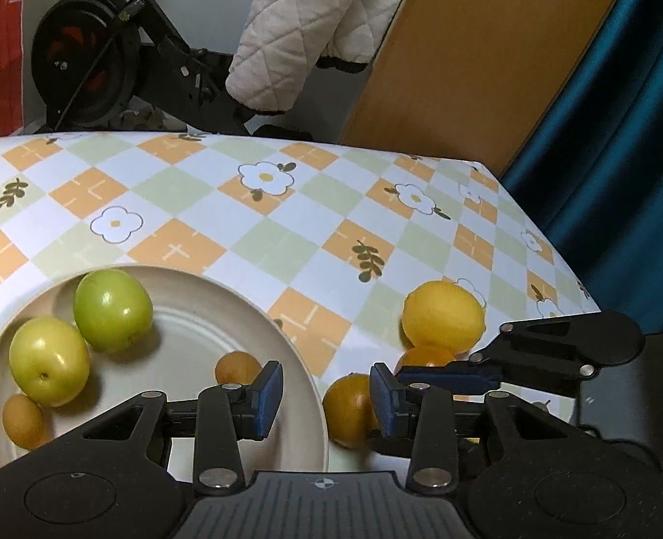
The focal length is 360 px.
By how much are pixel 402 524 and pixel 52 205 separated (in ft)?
1.071

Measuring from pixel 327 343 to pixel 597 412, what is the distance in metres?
0.181

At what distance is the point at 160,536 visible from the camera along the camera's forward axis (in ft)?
0.127

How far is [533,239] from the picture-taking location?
0.497 meters

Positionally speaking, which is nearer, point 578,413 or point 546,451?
point 546,451

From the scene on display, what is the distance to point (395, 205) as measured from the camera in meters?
0.406

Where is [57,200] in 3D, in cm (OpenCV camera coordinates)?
(-23.5, -6.1, 24.3)

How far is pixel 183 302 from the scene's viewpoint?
0.701 ft

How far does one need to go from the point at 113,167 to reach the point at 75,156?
50mm

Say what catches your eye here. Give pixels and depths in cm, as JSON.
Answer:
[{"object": "exercise bike", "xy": [105, 52], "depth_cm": 80.4}, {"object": "white quilted cover", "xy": [305, 28], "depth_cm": 60.2}, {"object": "orange fruit", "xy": [349, 411], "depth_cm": 18.5}, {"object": "blue curtain", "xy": [626, 116], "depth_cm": 43.1}, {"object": "wooden panel", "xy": [470, 52], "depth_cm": 50.8}, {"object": "checked flowered cloth", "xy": [256, 228], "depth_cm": 30.4}]

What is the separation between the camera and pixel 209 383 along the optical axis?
0.636 feet

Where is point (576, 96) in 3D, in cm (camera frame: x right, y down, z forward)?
(44.4, -31.9, 49.6)

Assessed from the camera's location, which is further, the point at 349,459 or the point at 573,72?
the point at 573,72

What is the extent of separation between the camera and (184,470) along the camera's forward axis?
15.7cm

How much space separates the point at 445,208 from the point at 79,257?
0.406 meters

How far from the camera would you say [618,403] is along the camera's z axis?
118 mm

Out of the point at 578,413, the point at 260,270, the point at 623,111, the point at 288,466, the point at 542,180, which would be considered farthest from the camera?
the point at 542,180

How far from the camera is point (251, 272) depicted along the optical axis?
27.1cm
